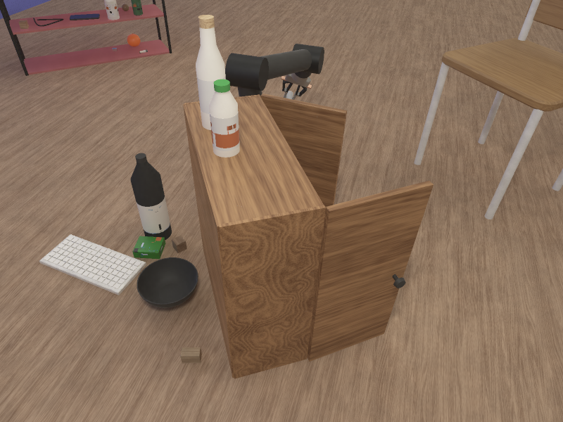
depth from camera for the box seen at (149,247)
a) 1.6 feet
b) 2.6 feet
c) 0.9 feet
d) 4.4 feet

d

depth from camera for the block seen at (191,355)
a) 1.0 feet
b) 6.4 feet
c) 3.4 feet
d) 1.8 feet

c

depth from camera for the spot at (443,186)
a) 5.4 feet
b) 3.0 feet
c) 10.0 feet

a

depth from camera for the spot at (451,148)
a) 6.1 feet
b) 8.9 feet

a

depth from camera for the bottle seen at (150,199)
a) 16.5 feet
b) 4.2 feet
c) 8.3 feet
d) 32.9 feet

b

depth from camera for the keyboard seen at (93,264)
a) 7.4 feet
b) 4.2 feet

b

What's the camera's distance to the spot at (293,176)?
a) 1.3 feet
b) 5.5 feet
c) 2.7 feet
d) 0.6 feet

c

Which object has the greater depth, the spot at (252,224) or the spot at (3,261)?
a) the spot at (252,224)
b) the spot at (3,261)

b

